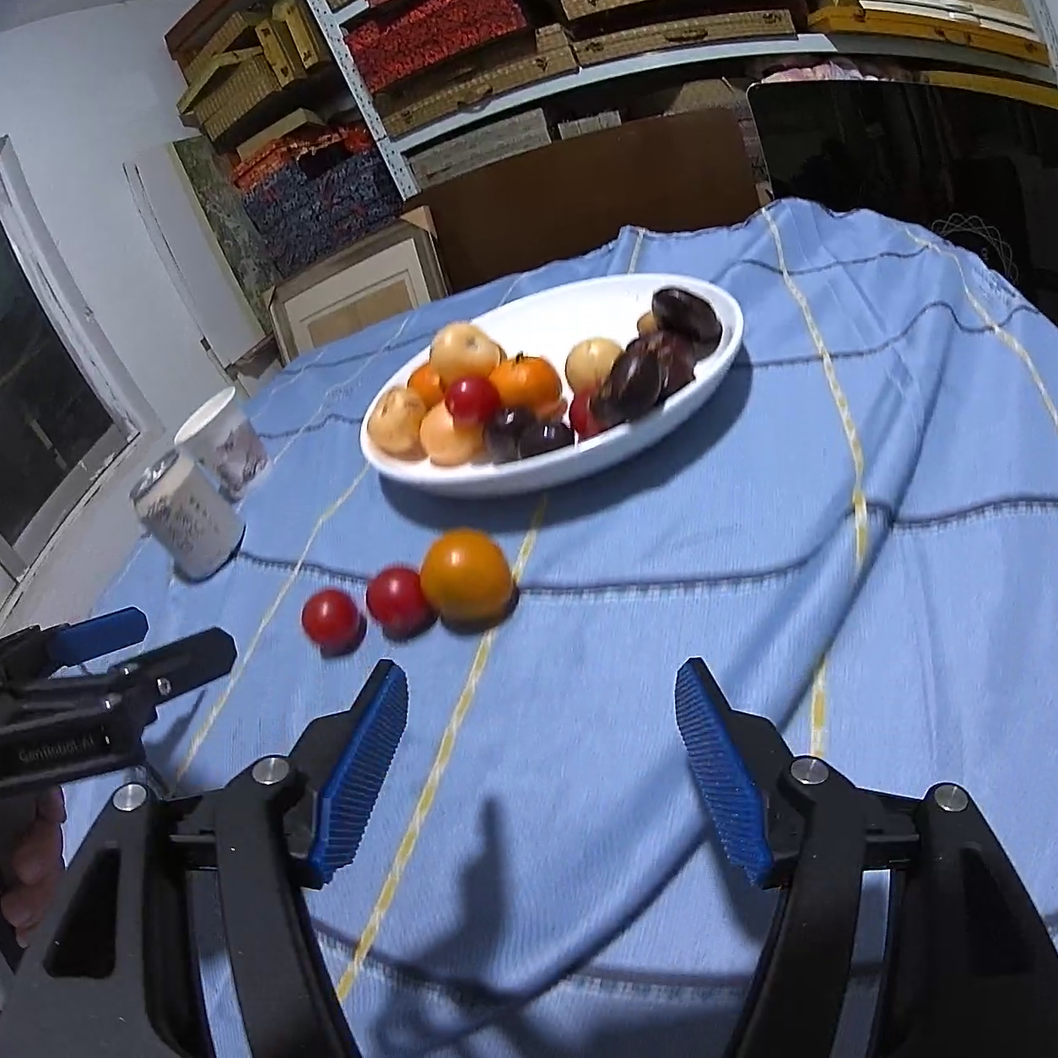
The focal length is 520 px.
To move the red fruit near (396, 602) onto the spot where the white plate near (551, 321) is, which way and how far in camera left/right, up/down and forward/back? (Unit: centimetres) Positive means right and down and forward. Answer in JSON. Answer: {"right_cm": 6.9, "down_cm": -20.5, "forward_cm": 18.5}
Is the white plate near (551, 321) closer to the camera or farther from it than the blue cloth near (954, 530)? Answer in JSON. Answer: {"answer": "farther"}
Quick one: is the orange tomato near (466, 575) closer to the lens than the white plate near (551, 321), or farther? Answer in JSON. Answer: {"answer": "closer"}
